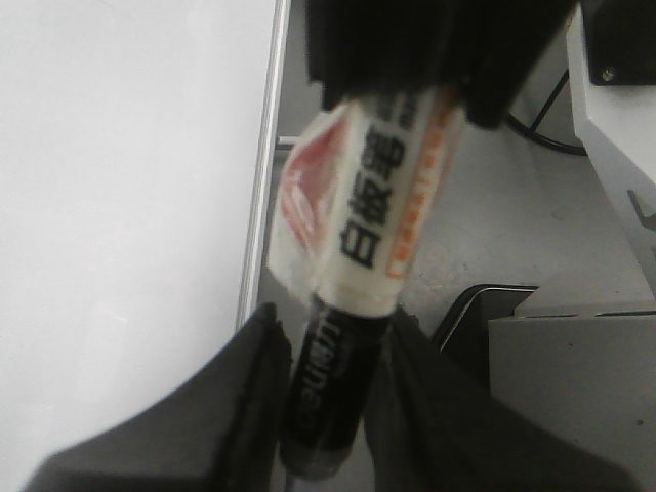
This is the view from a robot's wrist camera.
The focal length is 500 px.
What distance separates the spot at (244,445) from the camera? 6.6 centimetres
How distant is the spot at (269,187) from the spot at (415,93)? 35.3 centimetres
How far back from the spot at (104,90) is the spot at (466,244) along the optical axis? 79.0 centimetres
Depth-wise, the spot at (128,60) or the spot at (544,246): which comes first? the spot at (128,60)
